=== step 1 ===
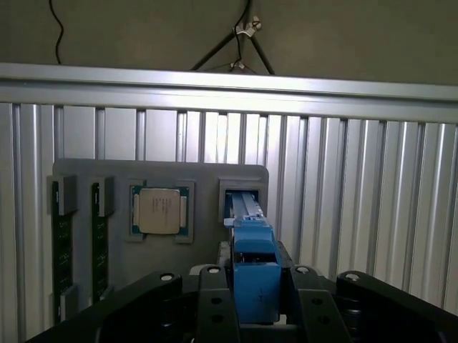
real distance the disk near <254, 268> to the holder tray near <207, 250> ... 16.4 centimetres
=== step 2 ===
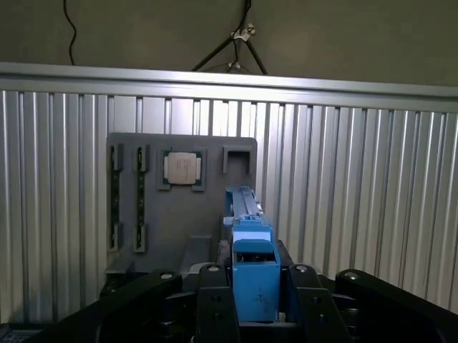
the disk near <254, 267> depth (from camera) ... 11.6 centimetres
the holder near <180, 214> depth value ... 39.0 centimetres
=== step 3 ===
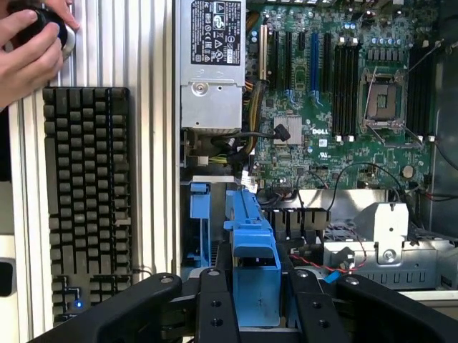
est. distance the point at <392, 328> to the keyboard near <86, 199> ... 43.4 centimetres
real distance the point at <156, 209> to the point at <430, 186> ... 45.8 centimetres
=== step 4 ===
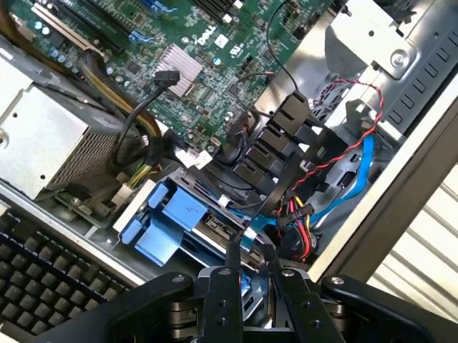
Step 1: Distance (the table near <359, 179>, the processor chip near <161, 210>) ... 19.8 centimetres
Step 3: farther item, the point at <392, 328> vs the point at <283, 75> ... the point at <283, 75>
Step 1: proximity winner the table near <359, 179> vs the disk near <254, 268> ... the disk
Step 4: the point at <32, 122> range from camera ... 18.2 centimetres
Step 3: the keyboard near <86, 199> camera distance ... 42.8 centimetres
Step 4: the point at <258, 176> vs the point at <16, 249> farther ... the point at <16, 249>
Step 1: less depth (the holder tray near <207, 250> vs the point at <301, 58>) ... the holder tray near <207, 250>
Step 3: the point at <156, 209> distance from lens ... 46.1 centimetres
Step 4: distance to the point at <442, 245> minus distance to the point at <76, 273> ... 8.9 centimetres
